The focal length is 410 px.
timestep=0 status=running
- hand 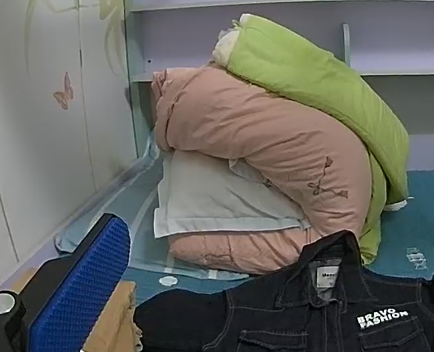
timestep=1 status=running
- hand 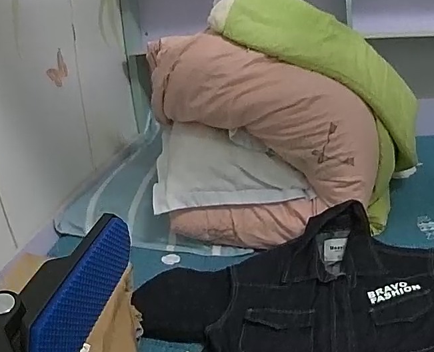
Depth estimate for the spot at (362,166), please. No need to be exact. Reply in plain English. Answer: Estimated at 81cm.
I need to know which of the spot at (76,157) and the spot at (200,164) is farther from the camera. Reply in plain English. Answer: The spot at (76,157) is deeper.
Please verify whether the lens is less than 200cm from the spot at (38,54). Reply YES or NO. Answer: YES
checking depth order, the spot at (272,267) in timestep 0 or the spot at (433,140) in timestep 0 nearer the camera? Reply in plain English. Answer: Closer: the spot at (272,267) in timestep 0
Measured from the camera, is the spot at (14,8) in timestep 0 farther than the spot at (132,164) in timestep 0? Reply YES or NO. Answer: NO
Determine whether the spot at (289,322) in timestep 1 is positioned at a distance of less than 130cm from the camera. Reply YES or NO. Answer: YES
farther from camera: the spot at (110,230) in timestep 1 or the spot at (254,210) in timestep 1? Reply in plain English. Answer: The spot at (254,210) in timestep 1, I'd say.
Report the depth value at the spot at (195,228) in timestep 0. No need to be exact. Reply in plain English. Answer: Its depth is about 91cm.
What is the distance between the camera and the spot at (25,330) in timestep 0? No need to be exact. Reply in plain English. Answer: About 8cm from the camera.
